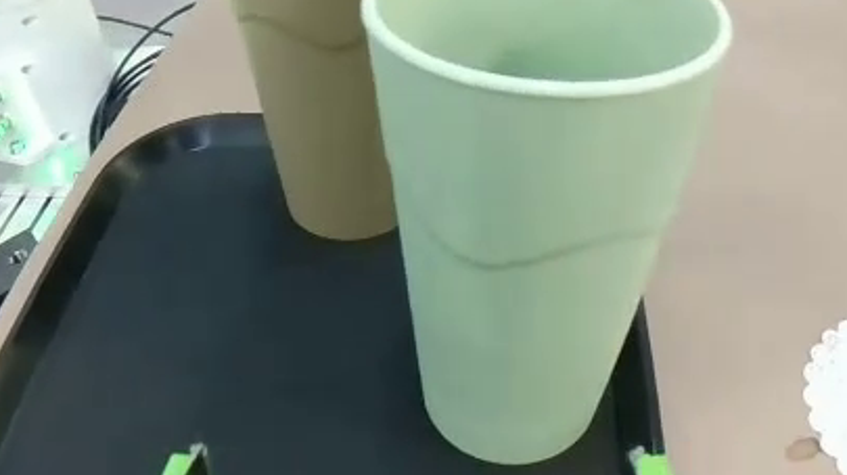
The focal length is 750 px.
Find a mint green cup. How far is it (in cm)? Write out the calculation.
Pixel: (521, 270)
Edge pixels: (399, 215), (688, 168)
Apparent span = √((688 - 399)² + (215 - 168)²) = 293 px
True span ≈ 7.3 cm
Depth = focal length · true span / apparent span = 750 · 7.3 / 293 = 18.7 cm
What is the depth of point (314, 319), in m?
0.311
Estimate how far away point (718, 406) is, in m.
0.268
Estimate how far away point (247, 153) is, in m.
0.394
